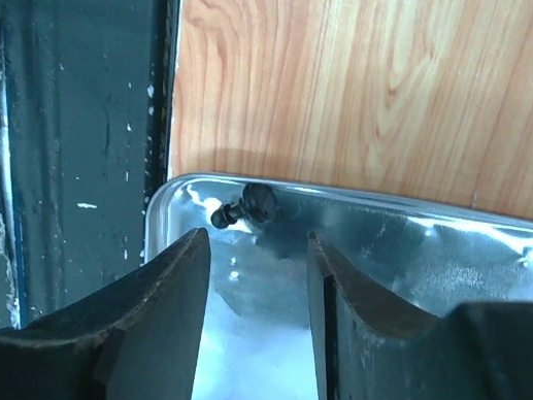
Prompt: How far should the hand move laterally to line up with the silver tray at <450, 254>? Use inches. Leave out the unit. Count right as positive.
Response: 2.8

